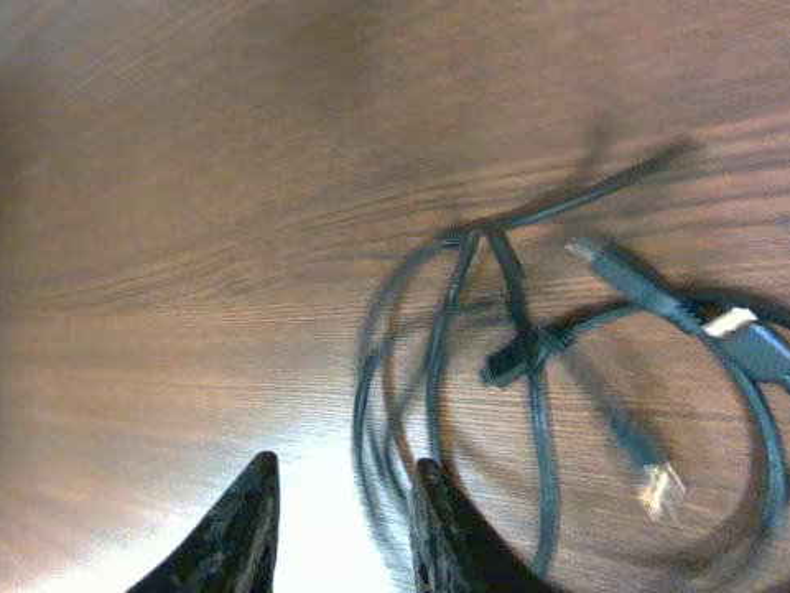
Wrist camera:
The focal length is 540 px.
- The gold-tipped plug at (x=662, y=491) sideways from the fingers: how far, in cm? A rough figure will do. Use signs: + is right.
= 12
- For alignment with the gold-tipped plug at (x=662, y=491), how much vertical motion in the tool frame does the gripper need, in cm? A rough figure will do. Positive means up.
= -8
